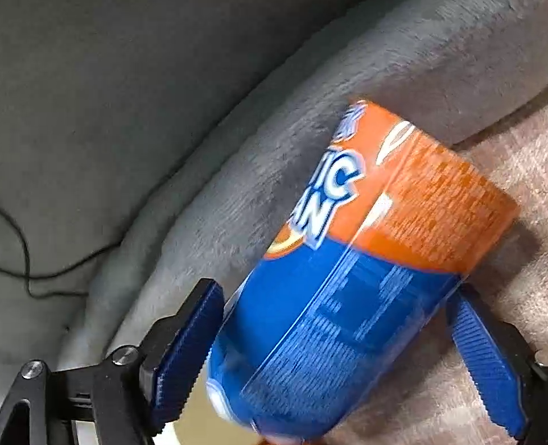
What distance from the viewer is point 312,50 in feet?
0.371

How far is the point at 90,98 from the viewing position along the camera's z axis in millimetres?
100

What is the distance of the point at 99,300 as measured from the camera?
0.749ft

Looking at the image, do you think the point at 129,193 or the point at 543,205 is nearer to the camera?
the point at 543,205

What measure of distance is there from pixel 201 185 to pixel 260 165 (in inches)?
1.41

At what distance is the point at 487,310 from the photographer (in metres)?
0.083

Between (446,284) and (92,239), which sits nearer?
(446,284)

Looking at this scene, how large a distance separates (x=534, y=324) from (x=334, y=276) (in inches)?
3.40

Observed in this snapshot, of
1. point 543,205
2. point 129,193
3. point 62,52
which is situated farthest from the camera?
point 129,193

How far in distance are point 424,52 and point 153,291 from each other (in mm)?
168

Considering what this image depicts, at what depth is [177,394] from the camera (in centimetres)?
7.8

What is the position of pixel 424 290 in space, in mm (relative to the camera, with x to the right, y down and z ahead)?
(38, 18, 82)

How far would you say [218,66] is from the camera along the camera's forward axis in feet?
0.356

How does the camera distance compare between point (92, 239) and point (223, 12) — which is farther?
point (92, 239)

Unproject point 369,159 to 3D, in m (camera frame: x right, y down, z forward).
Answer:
(0.022, -0.015, 0.080)

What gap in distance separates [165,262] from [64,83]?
102mm

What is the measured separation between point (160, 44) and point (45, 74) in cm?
3.9

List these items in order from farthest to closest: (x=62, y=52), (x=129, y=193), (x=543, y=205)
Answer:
(x=129, y=193)
(x=543, y=205)
(x=62, y=52)

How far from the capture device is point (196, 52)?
10.0 cm

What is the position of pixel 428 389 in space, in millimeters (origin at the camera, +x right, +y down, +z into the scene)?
(62, 72, 126)

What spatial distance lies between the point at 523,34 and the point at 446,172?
5.5 cm

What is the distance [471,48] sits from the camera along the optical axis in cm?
8.2

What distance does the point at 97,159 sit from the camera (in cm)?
12.5
